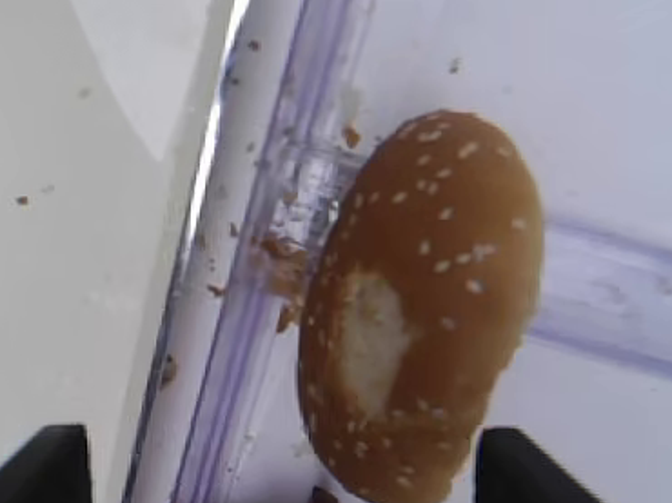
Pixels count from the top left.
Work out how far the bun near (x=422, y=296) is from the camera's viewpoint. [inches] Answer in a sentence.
From where the picture was taken, the bun near (x=422, y=296) is about 6.2 in away.

